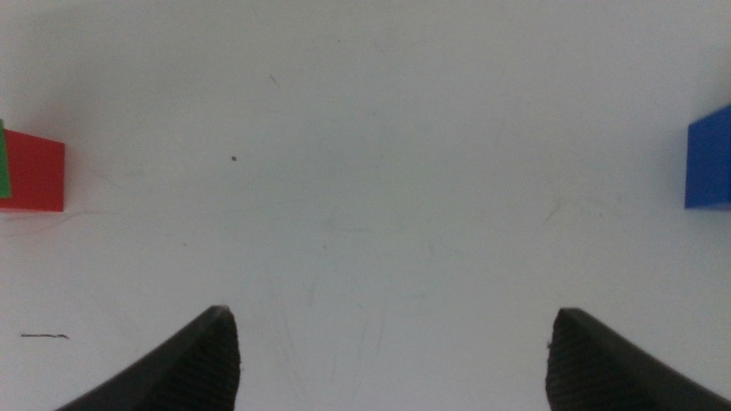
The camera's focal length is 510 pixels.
Between pixel column 721, row 331 and pixel column 133, row 347, the one that comes first in depth is pixel column 721, row 331.
The z-distance from the camera to pixel column 375, row 131 is 13.5 inches.
The scene depth at pixel column 486, row 27 is 13.2 inches.
By my estimate, pixel column 47, row 276 is 14.8 inches from the camera.
The scene depth at pixel column 371, row 56 is 13.7 inches.
Pixel column 579, row 230 sits 12.4 inches from the camera.
The straight-line distance between pixel column 133, row 347 and pixel column 47, row 276 is 3.3 inches.
